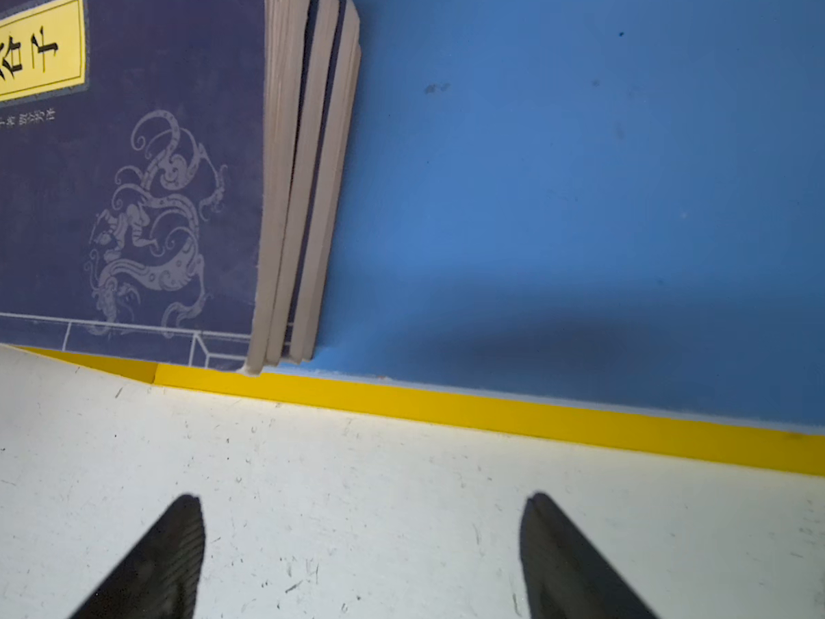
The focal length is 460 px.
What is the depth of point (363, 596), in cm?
25.0
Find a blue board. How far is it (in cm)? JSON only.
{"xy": [681, 186], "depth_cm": 13.9}
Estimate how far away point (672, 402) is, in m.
0.119
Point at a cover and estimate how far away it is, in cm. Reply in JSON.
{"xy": [74, 229], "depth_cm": 15.5}
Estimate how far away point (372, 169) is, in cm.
17.8
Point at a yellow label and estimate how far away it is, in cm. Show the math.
Pixel: (15, 58)
Edge pixels: (4, 18), (22, 97)
Apparent size = √((22 − 4)² + (97 − 18)²) = 81 px
Physical size ≈ 3.3 cm
Distance = focal length × physical size / apparent size = 460 × 3.3 / 81 = 18.7 cm
